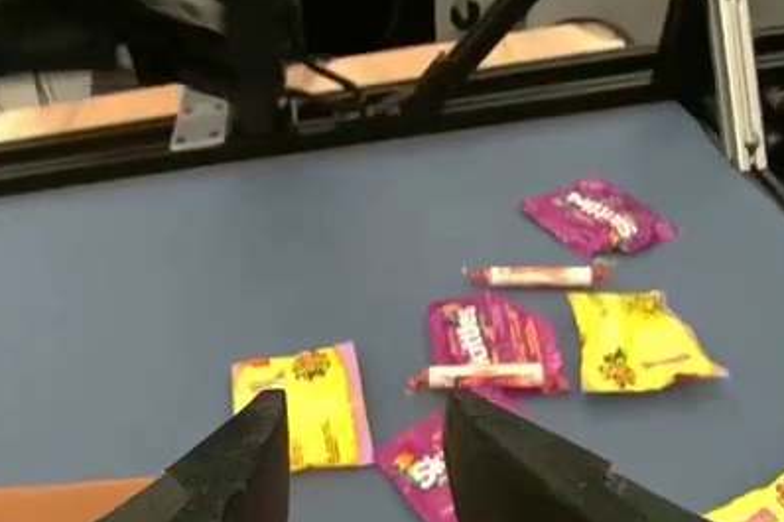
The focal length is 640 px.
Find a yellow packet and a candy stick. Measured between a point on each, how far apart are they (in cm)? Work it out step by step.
Yellow packet: at (318, 373), depth ≈ 37.6 cm
Candy stick: at (521, 375), depth ≈ 35.5 cm
Difference in the image plane ≈ 11.2 cm
Depth difference = 37.6 - 35.5 = 2.1 cm
Total distance = √(difference in the image plane² + depth difference²) = √(11.2² + 2.1²) = 11.4 cm
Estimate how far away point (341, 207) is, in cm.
50.7
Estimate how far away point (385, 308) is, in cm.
42.2
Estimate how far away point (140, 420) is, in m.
0.389
